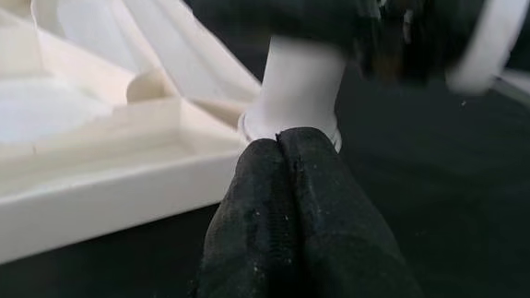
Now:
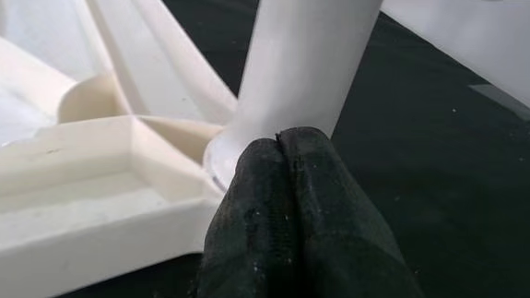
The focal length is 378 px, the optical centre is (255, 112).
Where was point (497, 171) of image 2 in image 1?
[504, 155]
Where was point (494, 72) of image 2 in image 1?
hidden
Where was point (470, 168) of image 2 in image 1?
[478, 153]
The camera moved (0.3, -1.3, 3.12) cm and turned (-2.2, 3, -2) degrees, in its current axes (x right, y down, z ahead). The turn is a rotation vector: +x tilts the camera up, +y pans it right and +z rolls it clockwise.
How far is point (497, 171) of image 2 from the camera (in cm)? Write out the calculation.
In image 1: (504, 155)
Lens distortion: small
Corrected for the turn = (504, 155) rotated by (2.2, -3, 2) degrees = (474, 147)
Disparity in y = 147 - 171 = -24 px
Pixels from centre = 147 - 112 = 35 px
Depth = (focal length * move down - pixels from centre * move ahead) / disparity = (378 * (-1.3) - 35 * 3.12) / (-24) = (-491.4 - 109.2) / (-24) = -600.6 / (-24) = 25.0 cm
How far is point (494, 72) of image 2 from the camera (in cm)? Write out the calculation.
In image 1: hidden, so can't triangulate
Estimated depth ~ 41.6 cm
